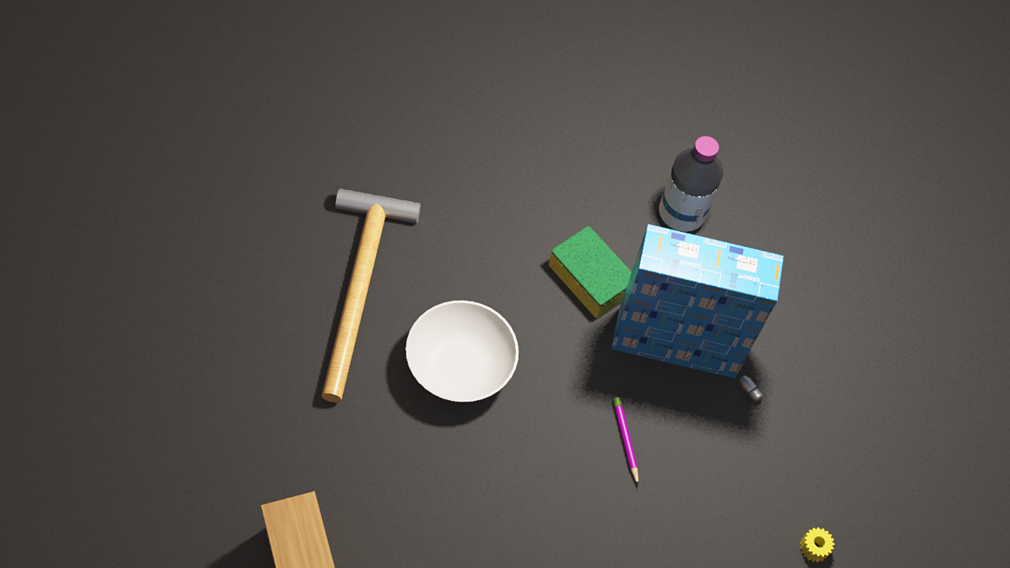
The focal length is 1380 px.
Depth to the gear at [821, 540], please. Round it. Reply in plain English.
Depth: 1.7m.
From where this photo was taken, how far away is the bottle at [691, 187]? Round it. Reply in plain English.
Maybe 1.8m.
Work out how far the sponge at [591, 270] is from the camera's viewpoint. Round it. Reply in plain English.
Roughly 1.8m from the viewpoint.
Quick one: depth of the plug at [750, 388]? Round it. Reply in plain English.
1.7m or so.
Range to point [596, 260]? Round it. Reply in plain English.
Point [596, 260] sits about 1.8m away.
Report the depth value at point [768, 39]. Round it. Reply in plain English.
Roughly 2.1m.
